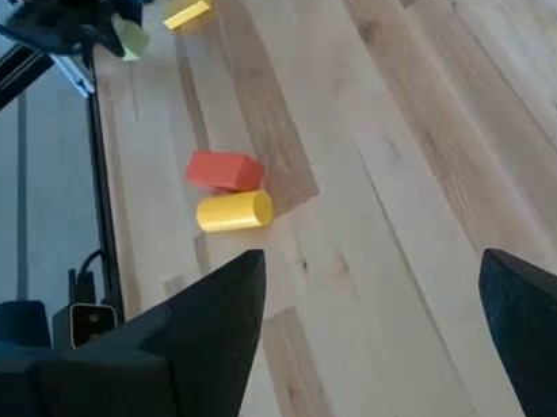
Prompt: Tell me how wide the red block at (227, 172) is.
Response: Around 34 millimeters across.

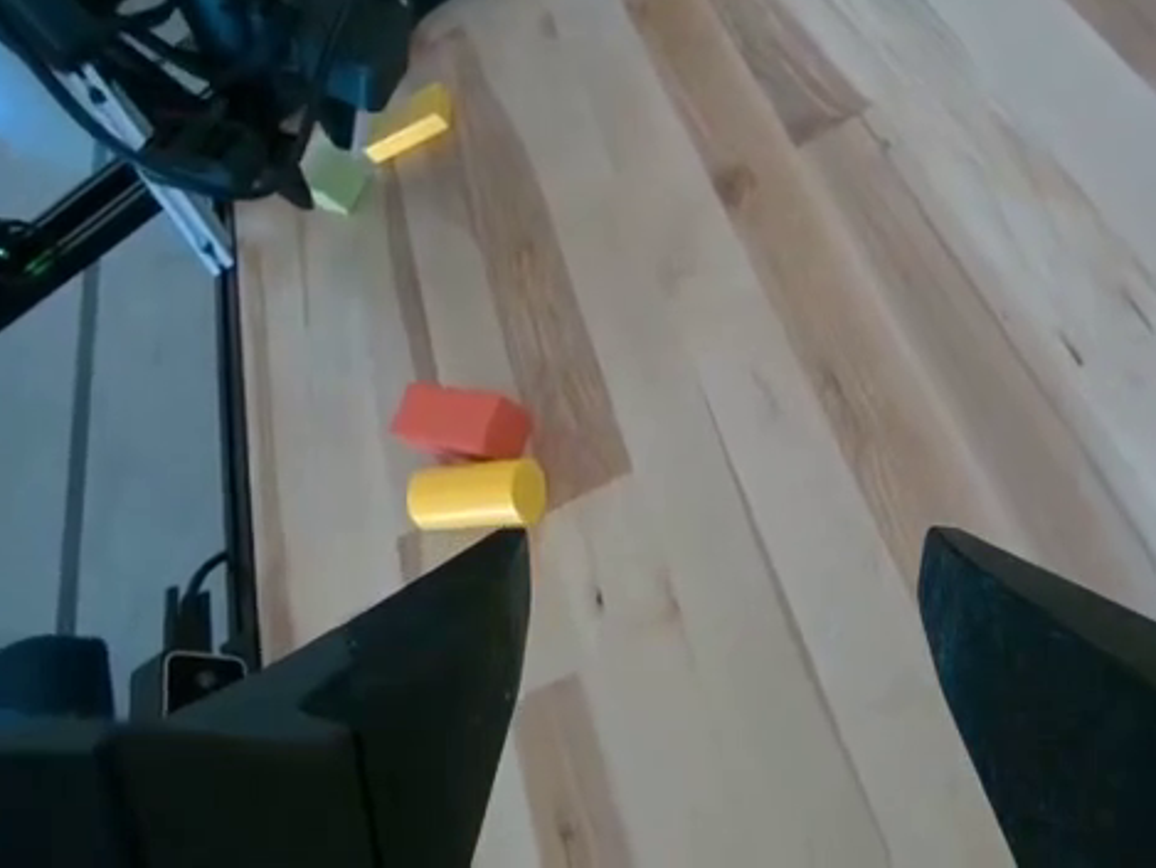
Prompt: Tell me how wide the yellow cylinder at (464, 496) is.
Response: Around 29 millimeters across.

